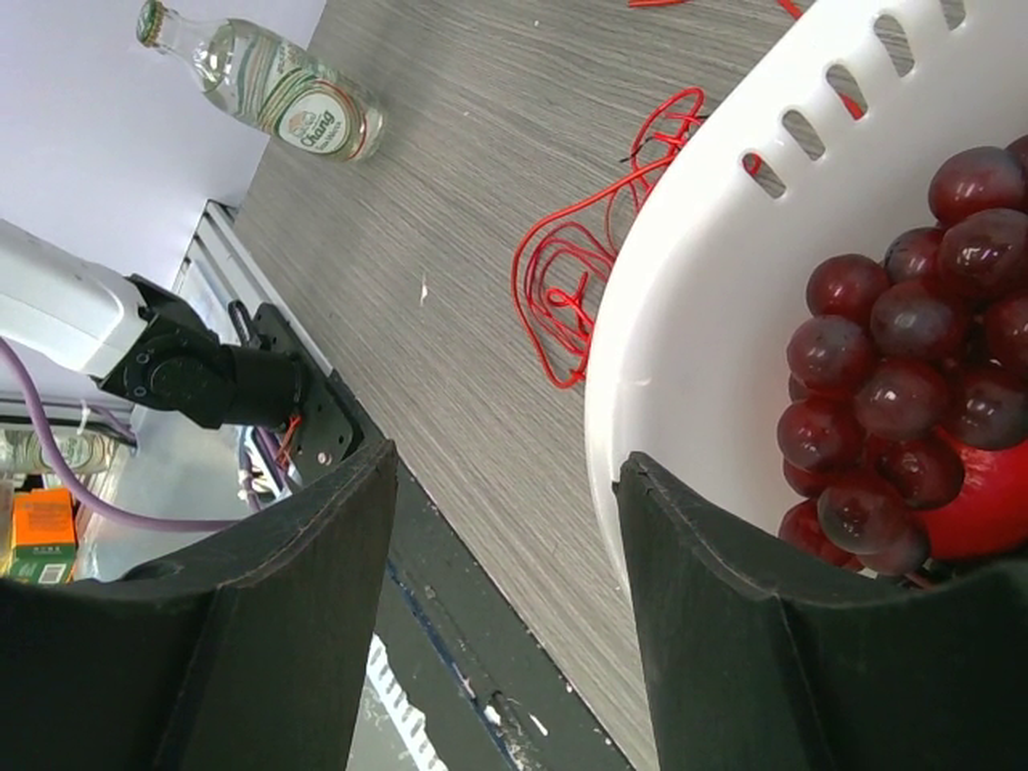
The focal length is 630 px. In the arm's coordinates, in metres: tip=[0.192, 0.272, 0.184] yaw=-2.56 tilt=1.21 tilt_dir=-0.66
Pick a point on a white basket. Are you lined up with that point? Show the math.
White basket: pixel (701, 312)
Spot straight below the gripper: (761, 489)
Gap right in the image ~ 0.036 m (measured in the arm's xy plane; from this camera angle, the point appears left of the landing spot)
Gap up in the image ~ 0.038 m
Image right, in the arm's axes = (cos(yaw), sin(yaw)) = (cos(-2.56), sin(-2.56)) = (-0.836, -0.549)
Image up, in the arm's axes = (-sin(yaw), cos(yaw)) = (0.549, -0.836)
Move = gap right * image right + gap up * image up = 0.036 * (-0.836, -0.549) + 0.038 * (0.549, -0.836) = (-0.009, -0.052) m
Goal = tip + move = (0.192, 0.272) + (-0.009, -0.052) = (0.183, 0.220) m
Length of the move = sqrt((-0.009)**2 + (-0.052)**2) = 0.053 m
Lined up (within 0.02 m)? 0.053 >= 0.02, so no
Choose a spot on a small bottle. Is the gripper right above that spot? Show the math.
Small bottle: pixel (254, 76)
Spot straight below the gripper: (761, 489)
Gap right in the image ~ -0.274 m
Gap up in the image ~ 0.276 m
Image right, in the arm's axes = (cos(yaw), sin(yaw)) = (cos(-2.56), sin(-2.56)) = (-0.836, -0.549)
Image up, in the arm's axes = (-sin(yaw), cos(yaw)) = (0.549, -0.836)
Move = gap right * image right + gap up * image up = -0.274 * (-0.836, -0.549) + 0.276 * (0.549, -0.836) = (0.381, -0.080) m
Goal = tip + move = (0.192, 0.272) + (0.381, -0.080) = (0.573, 0.192) m
Length of the move = sqrt(0.381**2 + (-0.080)**2) = 0.389 m
Lined up (within 0.02 m)? 0.389 >= 0.02, so no
